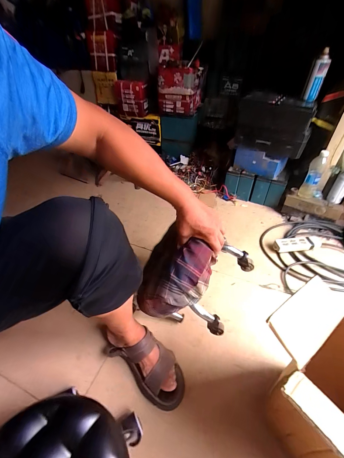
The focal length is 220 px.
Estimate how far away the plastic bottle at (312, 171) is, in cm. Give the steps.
Endpoints: (324, 149), (304, 197)
Real size ≈ 24.4 cm
Apparent size = √((324 - 304)² + (197 - 149)²) = 52 px
Depth = focal length · real size / apparent size = 220 · 24.4 / 52 = 103.2 cm
